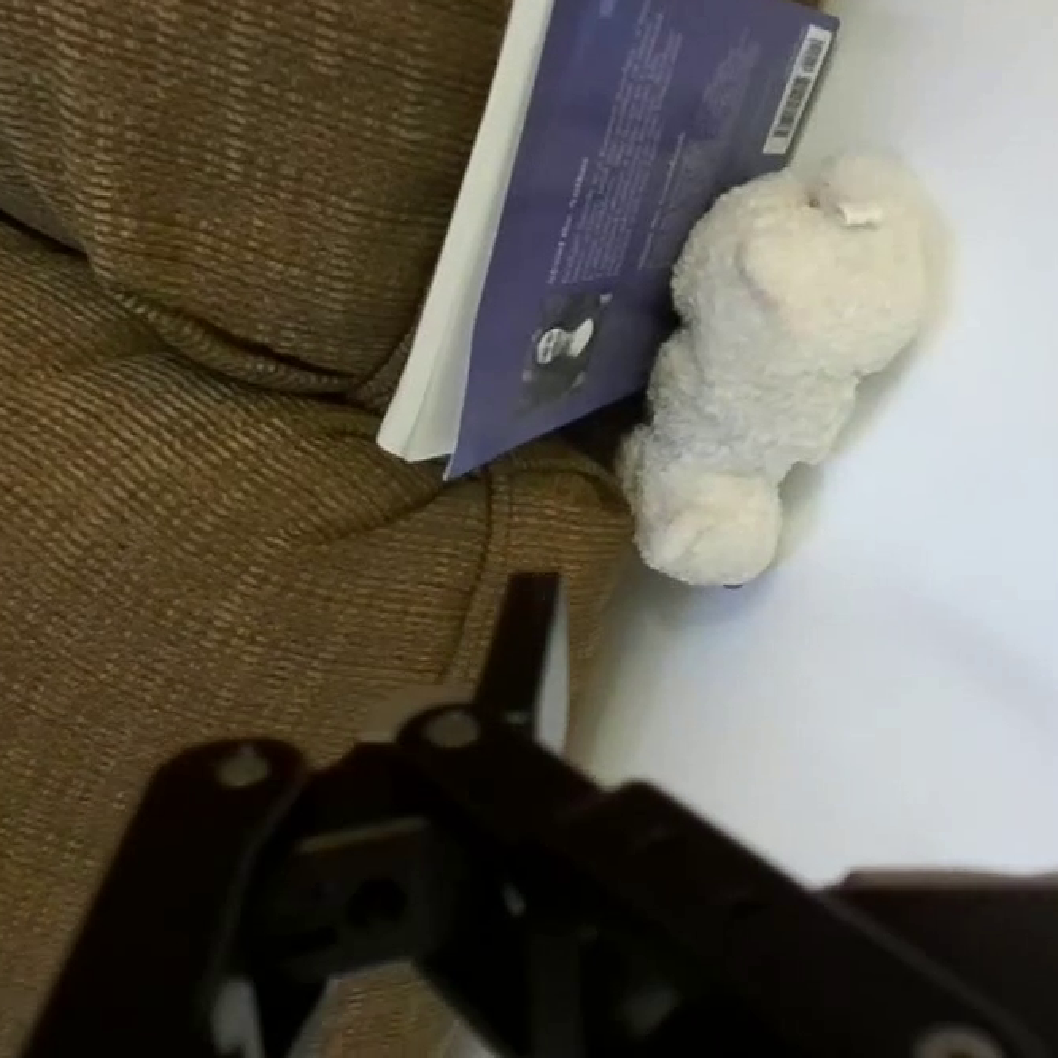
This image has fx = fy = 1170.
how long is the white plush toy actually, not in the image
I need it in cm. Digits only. 17.4
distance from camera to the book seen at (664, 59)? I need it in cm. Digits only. 35.7
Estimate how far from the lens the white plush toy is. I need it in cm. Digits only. 40.4
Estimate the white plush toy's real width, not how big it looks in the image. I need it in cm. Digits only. 7.7
